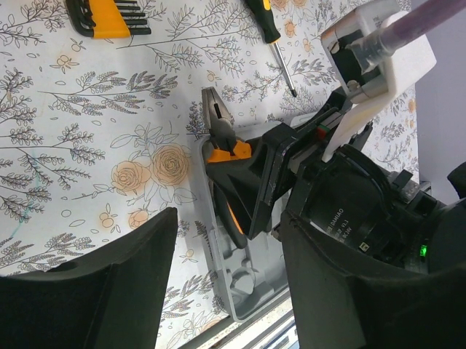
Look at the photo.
**Question:** How big is the sideways gap from the hand to the black-and-yellow screwdriver seen at (275,44), and which way? Round it.
**Answer:** right: 5 centimeters

**Question:** How far left/right must the TCP travel to sit in line with the hex keys seen at (109,17)? Round it.
**Answer:** left: 9 centimeters

**Question:** How far is the black-and-yellow screwdriver seen at (275,44) beyond where the jaws currently end, along the gripper axis? Round it.
**Answer:** ~26 centimeters

**Question:** How far does the hand have to reach forward to get level with the hex keys seen at (109,17)? Round it.
**Answer:** ~16 centimeters

